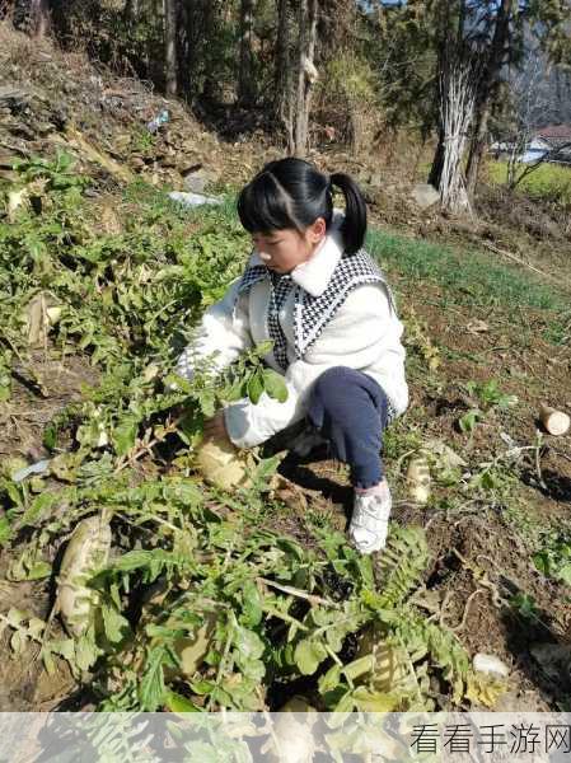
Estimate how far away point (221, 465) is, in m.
1.988
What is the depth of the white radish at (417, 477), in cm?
228.1
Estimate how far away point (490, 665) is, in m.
1.643
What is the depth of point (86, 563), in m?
1.589
